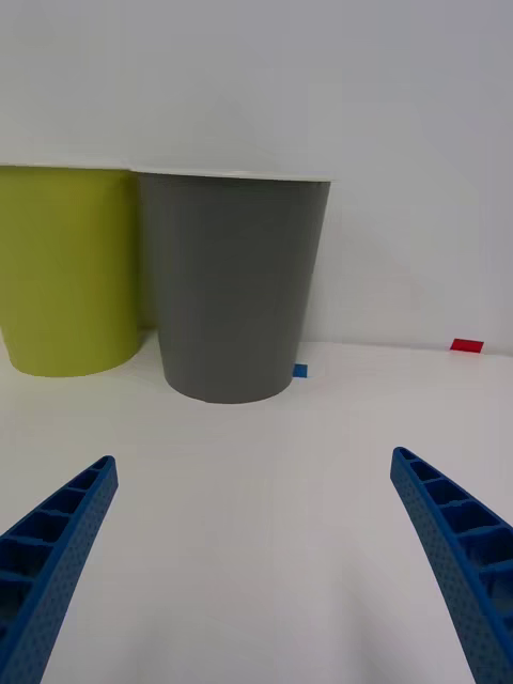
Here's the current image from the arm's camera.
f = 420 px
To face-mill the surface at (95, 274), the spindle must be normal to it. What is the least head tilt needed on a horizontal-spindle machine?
6 deg
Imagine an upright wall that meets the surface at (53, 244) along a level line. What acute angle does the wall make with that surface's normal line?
82 deg
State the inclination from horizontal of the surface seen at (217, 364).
84 deg
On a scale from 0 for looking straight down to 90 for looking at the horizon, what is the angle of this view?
68 deg
